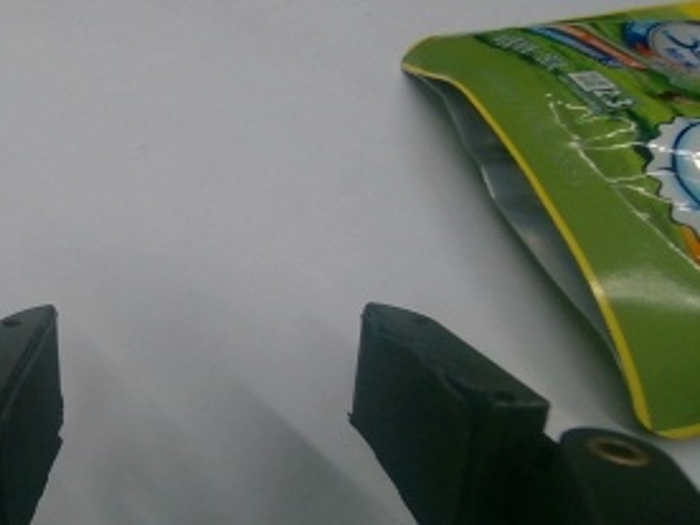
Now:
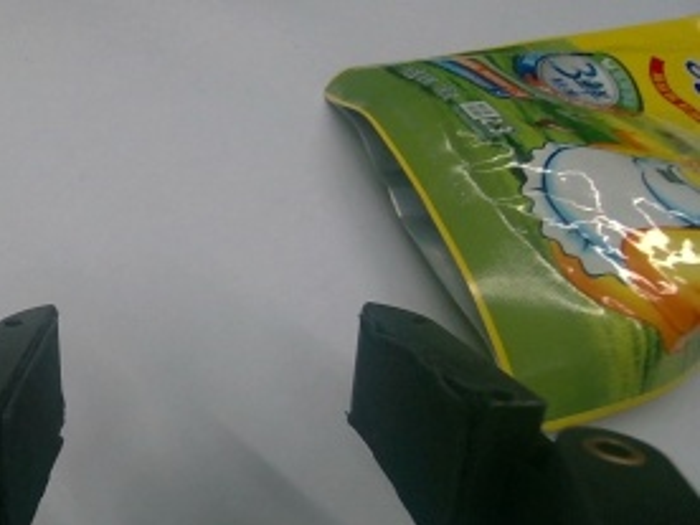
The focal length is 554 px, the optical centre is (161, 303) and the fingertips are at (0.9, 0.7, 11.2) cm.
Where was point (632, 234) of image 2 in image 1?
out of view
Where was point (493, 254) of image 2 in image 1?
[614, 240]
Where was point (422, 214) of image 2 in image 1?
[523, 195]
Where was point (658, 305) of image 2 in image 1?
out of view
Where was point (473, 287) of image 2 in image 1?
[591, 277]
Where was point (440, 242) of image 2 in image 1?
[548, 226]
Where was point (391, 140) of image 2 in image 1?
[489, 113]
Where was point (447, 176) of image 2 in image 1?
[556, 153]
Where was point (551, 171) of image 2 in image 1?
[682, 149]
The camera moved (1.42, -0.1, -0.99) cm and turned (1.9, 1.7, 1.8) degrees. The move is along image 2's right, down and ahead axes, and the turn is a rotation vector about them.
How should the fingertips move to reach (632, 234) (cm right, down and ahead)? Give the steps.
Match in image 1: out of view, so can't triangulate
Estimated depth ~ 12.6 cm
Right of the camera ~ 10.9 cm
Down from the camera ~ -1.6 cm
Offset = (right, down, depth) - fingertips = (10.9, -1.6, 12.6) - (0.9, 0.7, 11.2) = (10.0, -2.3, 1.4) cm
Between the fingers? no
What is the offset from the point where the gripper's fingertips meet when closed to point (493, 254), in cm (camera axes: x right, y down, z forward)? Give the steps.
Match in image 1: (614, 240)
Lens distortion: small
Without the rotation = (614, 240) rotated by (-1.9, -1.7, -1.8) degrees = (584, 246)
Shift in x = 584 - 493 = 91 px
Pixels from centre = 584 - 161 = 423 px
Depth = (focal length * move right - pixels from centre * move ahead) / shift = (554 * 1.42 - 423 * (-0.99)) / 91 = (786.68 - (-418.77)) / 91 = 1205.45 / 91 = 13.2 cm
Right of the camera = (x - centre x) * depth / focal length = (493 - 161) * 13.2 / 554 = 7.9 cm
Down from the camera = (y - centre y) * depth / focal length = (254 - 303) * 13.2 / 554 = -1.2 cm
Offset = (right, down, depth) - fingertips = (7.9, -1.2, 13.2) - (0.9, 0.7, 11.2) = (7.0, -1.9, 2.0) cm
Between the fingers? no
